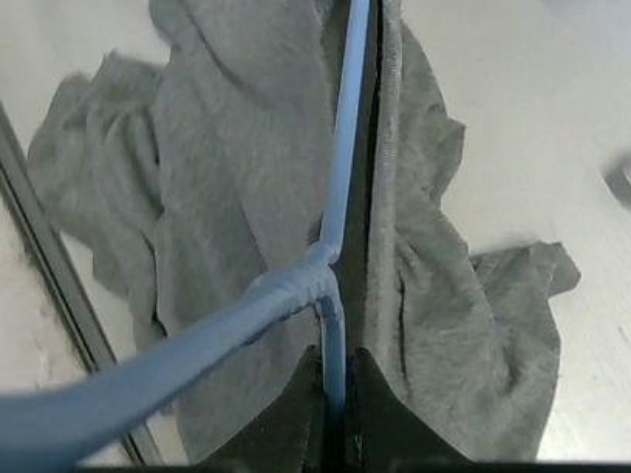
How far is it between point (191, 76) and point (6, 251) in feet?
0.540

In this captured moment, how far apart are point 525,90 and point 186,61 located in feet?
0.663

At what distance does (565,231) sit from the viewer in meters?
0.354

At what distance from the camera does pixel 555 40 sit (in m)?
0.376

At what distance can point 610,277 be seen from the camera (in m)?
0.347

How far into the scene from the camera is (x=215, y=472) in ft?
0.113

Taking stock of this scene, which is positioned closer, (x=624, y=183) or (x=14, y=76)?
(x=624, y=183)

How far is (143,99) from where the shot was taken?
0.376 meters

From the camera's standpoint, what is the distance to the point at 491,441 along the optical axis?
0.280 m

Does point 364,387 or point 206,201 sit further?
point 206,201

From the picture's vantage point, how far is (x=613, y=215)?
0.353 metres

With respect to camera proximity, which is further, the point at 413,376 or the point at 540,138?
the point at 540,138

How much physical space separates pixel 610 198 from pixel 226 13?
0.241 m

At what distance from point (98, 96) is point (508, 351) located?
278 mm

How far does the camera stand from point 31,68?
15.99 inches

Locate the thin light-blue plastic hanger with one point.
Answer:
(344,152)

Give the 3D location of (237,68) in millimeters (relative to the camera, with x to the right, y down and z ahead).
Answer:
(-36, -78, 290)

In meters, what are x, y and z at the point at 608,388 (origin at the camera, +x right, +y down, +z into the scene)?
(0.167, 0.087, 0.335)
